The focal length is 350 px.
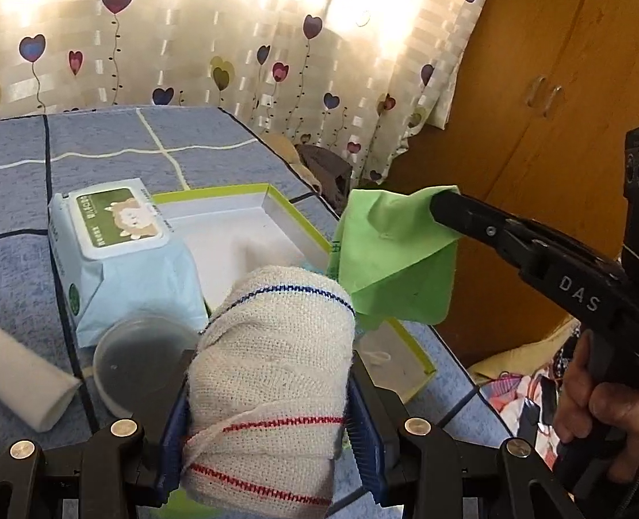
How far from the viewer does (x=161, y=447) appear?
0.06m

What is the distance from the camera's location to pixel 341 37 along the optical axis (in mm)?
780

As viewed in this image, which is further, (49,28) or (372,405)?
(49,28)

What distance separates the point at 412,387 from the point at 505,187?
807 mm

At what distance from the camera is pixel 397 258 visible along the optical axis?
0.667 ft

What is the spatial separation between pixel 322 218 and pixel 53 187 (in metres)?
0.33

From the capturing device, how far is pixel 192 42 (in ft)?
1.84

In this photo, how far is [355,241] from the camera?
21.6 cm

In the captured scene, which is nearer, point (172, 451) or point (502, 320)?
point (172, 451)

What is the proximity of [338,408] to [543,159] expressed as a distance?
3.213 feet

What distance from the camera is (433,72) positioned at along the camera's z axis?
2.818ft

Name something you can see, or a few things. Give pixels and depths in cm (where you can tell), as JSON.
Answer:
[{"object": "thin green cloth", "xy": [390, 252], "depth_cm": 20.7}, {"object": "brown wardrobe", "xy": [574, 56]}, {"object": "rolled cream towel", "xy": [275, 390], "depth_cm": 8.0}, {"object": "clear round plastic container", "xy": [142, 361]}]

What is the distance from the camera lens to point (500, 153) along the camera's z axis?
875mm

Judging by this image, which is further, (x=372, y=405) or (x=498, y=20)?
(x=498, y=20)

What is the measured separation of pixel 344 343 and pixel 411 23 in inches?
38.16

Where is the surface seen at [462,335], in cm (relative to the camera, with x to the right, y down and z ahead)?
(47.0, 23.9, 107.0)

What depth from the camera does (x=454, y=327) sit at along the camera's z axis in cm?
108.7

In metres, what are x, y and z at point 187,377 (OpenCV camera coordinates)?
(-0.036, 0.033, 0.090)
